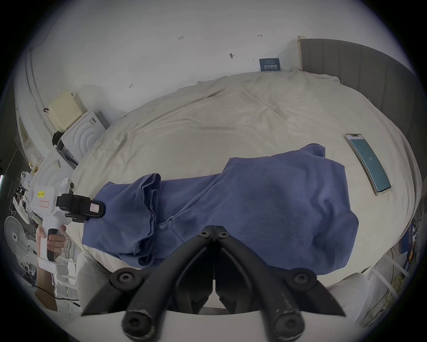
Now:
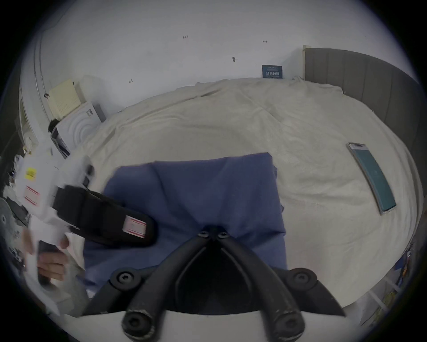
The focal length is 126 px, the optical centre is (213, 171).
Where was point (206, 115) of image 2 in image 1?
[217, 116]
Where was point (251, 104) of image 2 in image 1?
[256, 102]
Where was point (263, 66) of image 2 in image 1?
[260, 60]
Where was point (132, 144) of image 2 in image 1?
[150, 148]
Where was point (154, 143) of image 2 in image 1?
[174, 146]
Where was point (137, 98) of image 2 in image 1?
[139, 102]
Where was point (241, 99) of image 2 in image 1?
[246, 98]
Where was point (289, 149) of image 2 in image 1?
[294, 144]
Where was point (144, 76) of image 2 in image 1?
[144, 80]
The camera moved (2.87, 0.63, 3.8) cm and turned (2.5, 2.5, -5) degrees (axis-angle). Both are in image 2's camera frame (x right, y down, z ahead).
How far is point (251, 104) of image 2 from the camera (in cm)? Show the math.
Same point in image 1: (256, 102)
Lens distortion: too large to triangulate
Depth ≈ 31.9 cm
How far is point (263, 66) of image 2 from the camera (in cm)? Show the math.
Same point in image 1: (260, 60)
Lens distortion: too large to triangulate
Depth ≈ 73.5 cm
